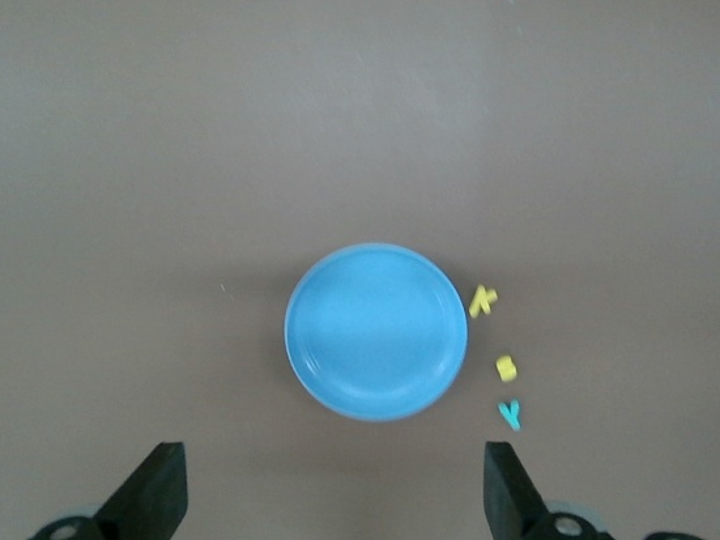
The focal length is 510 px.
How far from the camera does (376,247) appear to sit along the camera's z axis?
21.02 inches

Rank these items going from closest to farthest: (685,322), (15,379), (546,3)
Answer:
(546,3) < (685,322) < (15,379)

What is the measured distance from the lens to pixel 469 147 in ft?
1.766

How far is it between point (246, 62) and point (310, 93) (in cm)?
7.4

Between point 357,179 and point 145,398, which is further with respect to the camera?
point 145,398

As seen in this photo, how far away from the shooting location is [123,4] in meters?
0.523

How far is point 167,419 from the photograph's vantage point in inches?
23.91

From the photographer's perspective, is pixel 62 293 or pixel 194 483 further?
pixel 194 483

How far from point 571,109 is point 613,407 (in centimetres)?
34.4

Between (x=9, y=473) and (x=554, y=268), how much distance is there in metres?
0.697

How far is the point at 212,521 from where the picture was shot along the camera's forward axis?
630 millimetres

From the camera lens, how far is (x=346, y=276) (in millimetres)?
564

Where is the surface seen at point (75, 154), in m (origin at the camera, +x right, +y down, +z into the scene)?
(-0.311, -0.126, 0.553)

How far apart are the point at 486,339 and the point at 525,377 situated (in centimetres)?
6.6

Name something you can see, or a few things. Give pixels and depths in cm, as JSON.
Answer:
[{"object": "blue plate", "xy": [376, 330], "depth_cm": 57.4}]

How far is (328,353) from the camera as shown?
22.85 inches

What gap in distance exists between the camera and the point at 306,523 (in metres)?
0.627

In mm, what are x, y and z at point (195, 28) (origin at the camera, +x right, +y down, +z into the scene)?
(-172, -253, 525)
